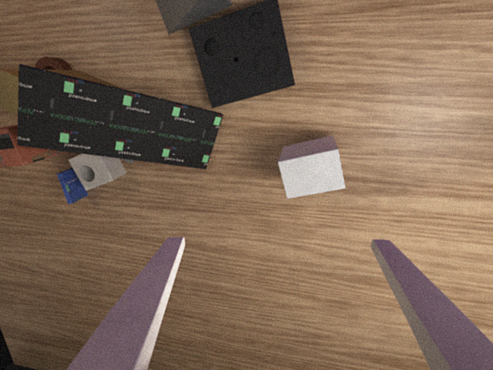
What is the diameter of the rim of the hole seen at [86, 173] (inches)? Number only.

1.2

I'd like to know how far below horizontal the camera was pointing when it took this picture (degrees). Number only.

66

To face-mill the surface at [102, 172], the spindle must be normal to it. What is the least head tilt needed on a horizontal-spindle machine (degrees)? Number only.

89

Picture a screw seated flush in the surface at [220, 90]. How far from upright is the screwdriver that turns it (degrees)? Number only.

0

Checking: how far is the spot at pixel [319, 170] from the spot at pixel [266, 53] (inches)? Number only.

7.1

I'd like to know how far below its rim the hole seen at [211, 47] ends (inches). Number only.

0.3

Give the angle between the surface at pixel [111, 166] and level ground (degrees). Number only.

90

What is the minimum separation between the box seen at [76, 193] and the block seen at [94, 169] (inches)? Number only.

1.1

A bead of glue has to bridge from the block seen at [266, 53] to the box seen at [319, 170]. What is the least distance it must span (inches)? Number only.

3.4

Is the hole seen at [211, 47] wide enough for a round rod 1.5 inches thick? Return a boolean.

false

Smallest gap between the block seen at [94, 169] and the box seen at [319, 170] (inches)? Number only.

11.5

